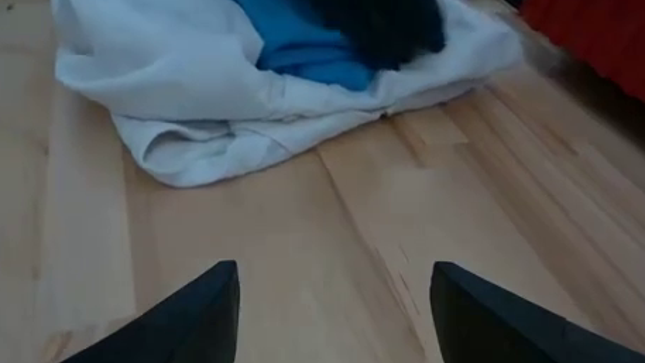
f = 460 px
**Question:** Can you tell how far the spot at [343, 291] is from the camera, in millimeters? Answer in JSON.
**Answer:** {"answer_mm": 257}

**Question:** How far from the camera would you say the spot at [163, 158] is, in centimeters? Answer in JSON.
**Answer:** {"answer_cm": 29.1}

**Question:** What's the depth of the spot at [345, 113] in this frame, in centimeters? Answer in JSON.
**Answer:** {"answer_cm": 34.3}

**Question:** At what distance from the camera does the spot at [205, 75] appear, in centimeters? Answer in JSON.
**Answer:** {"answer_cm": 28.8}

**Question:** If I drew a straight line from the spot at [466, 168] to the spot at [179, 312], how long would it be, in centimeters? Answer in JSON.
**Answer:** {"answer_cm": 32.0}

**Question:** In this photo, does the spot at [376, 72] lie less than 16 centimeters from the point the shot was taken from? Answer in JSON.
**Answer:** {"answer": false}

